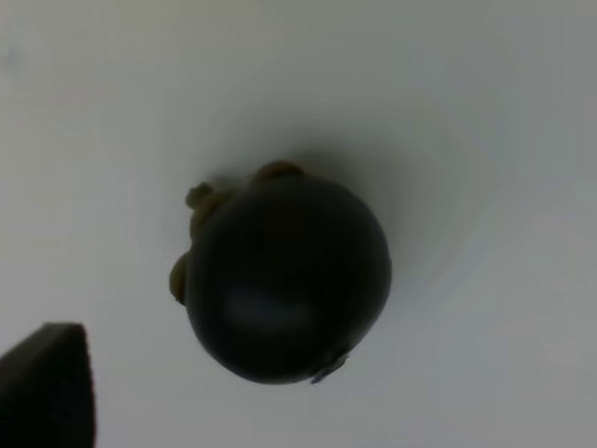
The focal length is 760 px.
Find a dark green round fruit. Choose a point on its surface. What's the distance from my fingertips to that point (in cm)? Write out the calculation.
Where the fingertips would meet: pixel (362, 359), depth ≈ 12.0 cm
Dark green round fruit: pixel (289, 279), depth ≈ 21.2 cm
Forward = object depth - fingertip depth = 21.2 - 12.0 = 9.2 cm
Right of the fingertips ≈ -1.7 cm
Down from the fingertips ≈ 0.1 cm
Straight-line distance = √(forward² + right² + down²) = √(9.2² + (-1.7)² + 0.1²) = 9.4 cm
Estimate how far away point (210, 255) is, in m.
0.22
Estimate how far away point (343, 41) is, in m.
0.26
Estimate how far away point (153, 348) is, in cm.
27.8
